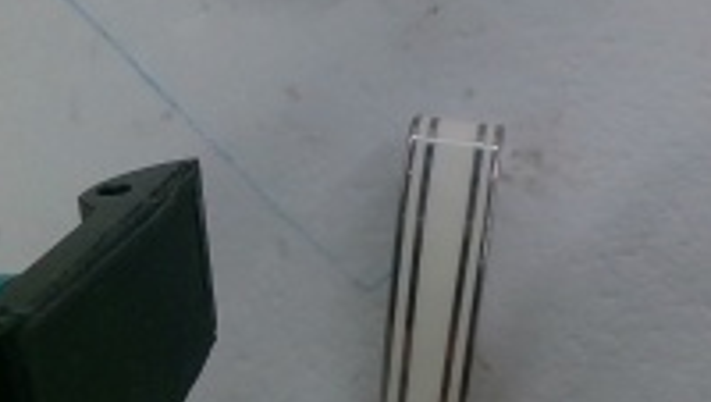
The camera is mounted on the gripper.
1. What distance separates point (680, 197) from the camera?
Approximately 154 mm.
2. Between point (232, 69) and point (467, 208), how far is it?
Around 66 mm, point to point.
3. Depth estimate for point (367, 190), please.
It's 164 mm away.
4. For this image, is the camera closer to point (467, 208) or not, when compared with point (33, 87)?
Yes
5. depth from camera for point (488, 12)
I'd estimate 169 mm.
